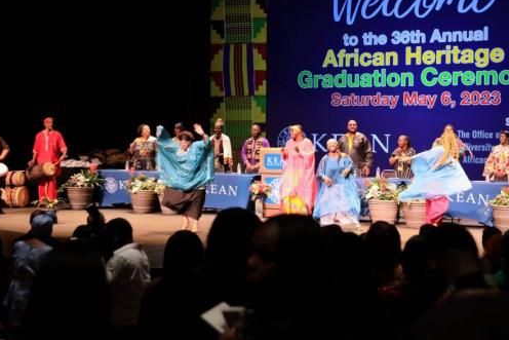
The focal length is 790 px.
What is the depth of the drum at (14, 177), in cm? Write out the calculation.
Endpoints: (4, 178), (26, 178)
Actual span ≈ 37.8 cm
Span in pixels = 26 − 4 = 22 px
Depth = focal length × actual span ÷ span in pixels = 790 × 37.8 ÷ 22 = 1357.4 cm
